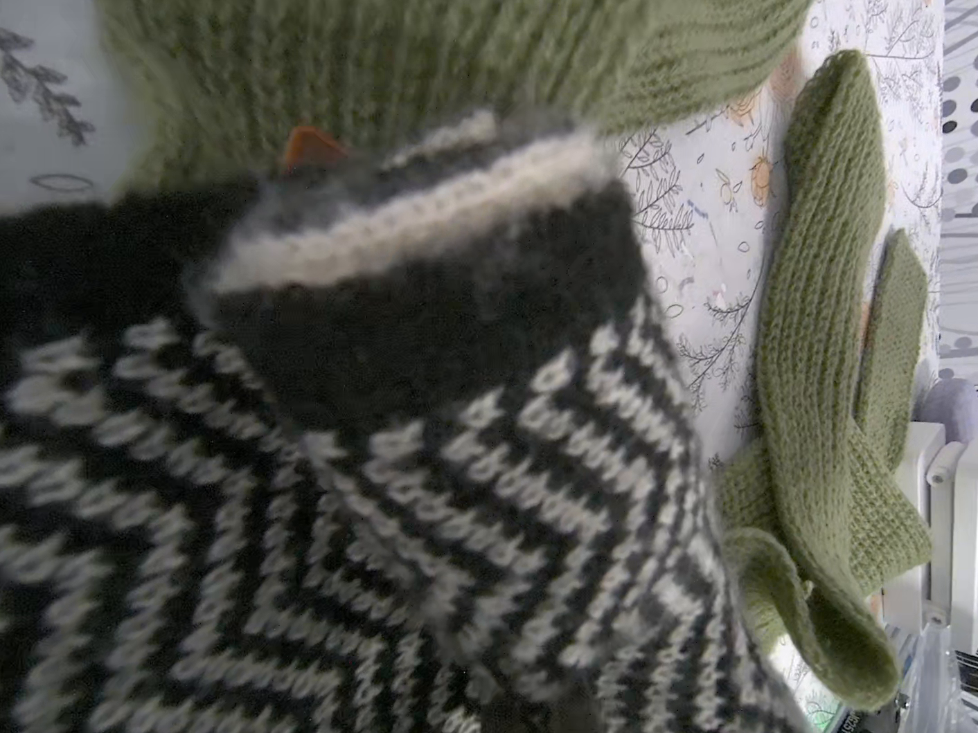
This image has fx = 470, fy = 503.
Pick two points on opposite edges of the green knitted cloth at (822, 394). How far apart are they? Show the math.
Actual size ≈ 23.4 cm
Opposite edges: (818, 70), (827, 685)
Size in pixels = √((827 - 818)² + (685 - 70)²) = 615 px
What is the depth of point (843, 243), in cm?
20.0
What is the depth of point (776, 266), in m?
0.203
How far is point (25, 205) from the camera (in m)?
0.070
